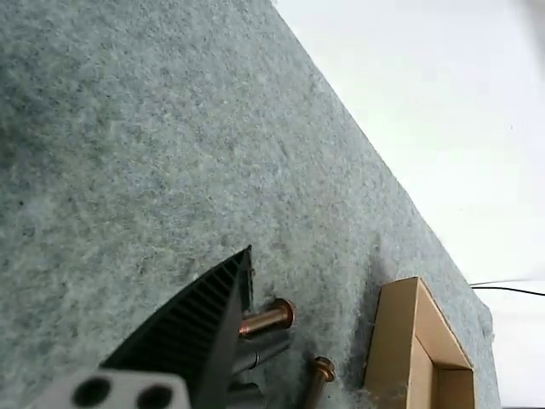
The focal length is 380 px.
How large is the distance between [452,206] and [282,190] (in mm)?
366

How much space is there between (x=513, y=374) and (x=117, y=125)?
1085mm

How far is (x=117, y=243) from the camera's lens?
18.7cm

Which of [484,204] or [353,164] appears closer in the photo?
[353,164]

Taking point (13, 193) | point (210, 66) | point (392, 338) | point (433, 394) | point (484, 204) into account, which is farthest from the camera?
point (484, 204)

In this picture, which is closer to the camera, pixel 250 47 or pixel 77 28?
pixel 77 28

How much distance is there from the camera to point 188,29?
28.2cm

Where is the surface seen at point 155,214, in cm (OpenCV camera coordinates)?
(-6.3, 0.5, 20.9)

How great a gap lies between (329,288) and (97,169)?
0.208 m

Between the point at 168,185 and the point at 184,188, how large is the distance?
11 mm

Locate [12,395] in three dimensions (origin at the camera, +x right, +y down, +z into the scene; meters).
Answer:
(-0.094, 0.069, 0.138)

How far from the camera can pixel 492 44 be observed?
0.394 meters

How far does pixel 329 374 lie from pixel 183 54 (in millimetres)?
244

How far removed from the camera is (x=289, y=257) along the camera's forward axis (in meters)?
0.292

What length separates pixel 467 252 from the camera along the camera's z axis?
640 mm

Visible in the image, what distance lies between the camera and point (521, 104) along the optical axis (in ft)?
1.426

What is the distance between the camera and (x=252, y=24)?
358 mm

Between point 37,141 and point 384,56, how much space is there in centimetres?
36.5

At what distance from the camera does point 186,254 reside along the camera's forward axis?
217 mm

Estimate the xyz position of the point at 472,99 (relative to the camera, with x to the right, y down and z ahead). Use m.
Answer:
(0.230, -0.122, 0.441)

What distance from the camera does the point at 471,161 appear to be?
505 millimetres

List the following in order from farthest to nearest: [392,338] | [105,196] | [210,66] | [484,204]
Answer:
[484,204] > [392,338] > [210,66] > [105,196]
